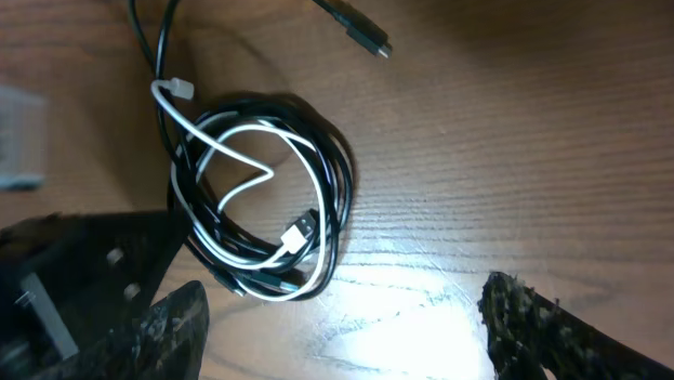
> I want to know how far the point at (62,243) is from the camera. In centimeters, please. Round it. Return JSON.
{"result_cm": 14}
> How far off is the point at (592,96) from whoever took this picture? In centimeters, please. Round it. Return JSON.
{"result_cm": 18}
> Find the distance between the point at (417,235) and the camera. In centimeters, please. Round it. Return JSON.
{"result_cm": 21}
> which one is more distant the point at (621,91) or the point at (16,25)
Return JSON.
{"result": "point at (16,25)"}
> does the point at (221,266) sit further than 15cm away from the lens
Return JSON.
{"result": true}
